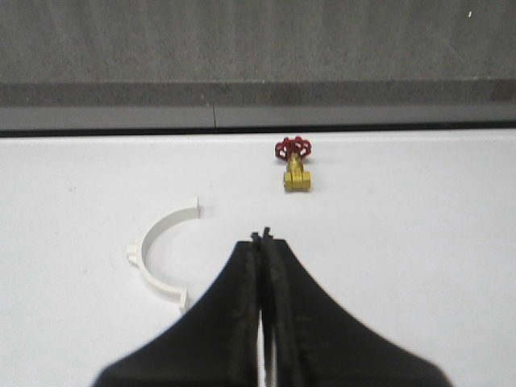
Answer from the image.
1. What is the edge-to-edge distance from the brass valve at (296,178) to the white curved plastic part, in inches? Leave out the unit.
4.5
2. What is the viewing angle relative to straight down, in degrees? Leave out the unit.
45
